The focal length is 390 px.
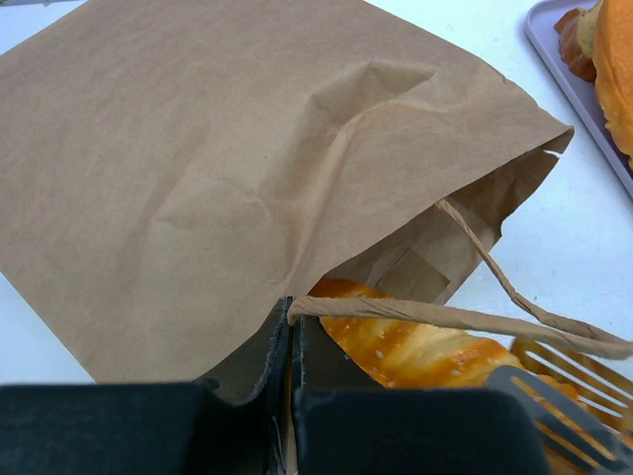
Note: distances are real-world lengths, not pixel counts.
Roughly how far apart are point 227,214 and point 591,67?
0.349 meters

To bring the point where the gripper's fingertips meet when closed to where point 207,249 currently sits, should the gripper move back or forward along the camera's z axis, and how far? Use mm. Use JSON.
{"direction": "forward", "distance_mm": 70}

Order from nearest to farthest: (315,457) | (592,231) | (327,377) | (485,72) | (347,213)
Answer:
(315,457)
(327,377)
(347,213)
(485,72)
(592,231)

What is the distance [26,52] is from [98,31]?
5.6cm

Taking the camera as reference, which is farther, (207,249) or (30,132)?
(30,132)

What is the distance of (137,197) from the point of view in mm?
235

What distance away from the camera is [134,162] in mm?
242

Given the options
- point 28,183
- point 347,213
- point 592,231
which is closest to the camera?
point 347,213

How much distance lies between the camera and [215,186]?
8.76 inches

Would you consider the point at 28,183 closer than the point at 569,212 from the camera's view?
Yes

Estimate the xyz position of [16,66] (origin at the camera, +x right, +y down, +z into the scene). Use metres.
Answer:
(-0.222, -0.126, 0.276)

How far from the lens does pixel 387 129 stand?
0.593 feet

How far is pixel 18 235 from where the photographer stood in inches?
9.48

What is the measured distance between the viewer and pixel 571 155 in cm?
33.5

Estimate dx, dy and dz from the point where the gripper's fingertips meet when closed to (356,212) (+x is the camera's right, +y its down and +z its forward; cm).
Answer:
(2.1, -3.6, 0.4)

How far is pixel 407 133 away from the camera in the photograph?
6.92 inches

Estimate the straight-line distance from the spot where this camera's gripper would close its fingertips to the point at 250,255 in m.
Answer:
0.072

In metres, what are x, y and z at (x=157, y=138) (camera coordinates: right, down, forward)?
(-0.105, -0.065, 0.243)

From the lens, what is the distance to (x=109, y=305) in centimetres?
22.2

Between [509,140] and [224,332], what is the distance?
16.6cm

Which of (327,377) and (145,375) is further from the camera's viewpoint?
(145,375)

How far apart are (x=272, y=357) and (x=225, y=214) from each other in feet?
0.468

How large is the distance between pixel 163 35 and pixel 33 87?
0.328ft

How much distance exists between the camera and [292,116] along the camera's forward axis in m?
0.219

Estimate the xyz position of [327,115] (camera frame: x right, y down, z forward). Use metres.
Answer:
(0.003, -0.070, 0.216)

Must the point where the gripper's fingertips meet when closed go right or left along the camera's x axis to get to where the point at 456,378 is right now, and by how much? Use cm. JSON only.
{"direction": "right", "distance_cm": 5.0}

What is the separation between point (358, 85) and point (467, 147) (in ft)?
0.254
